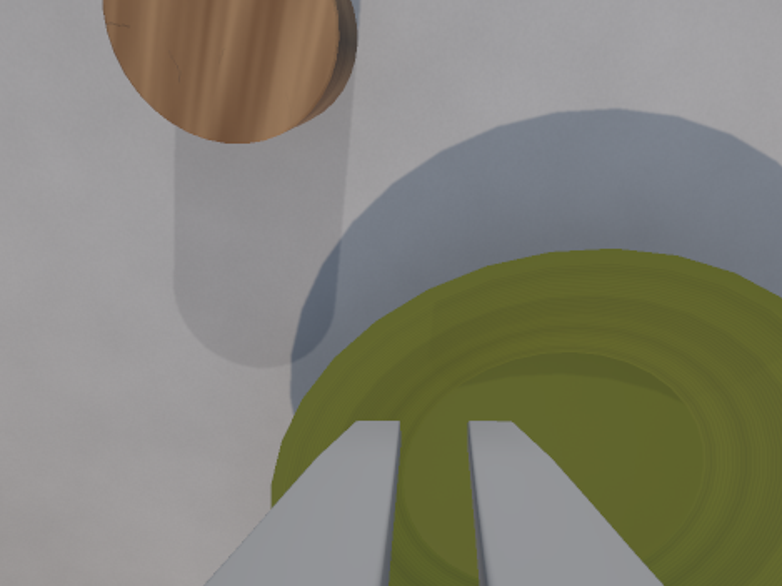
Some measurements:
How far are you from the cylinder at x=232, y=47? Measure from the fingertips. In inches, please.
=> Approximately 2.9 in
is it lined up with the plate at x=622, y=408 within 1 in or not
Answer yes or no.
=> No
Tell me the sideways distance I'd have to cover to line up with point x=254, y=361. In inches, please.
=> 1.9 in left
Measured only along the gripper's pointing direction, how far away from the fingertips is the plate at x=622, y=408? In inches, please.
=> Approximately 2.3 in
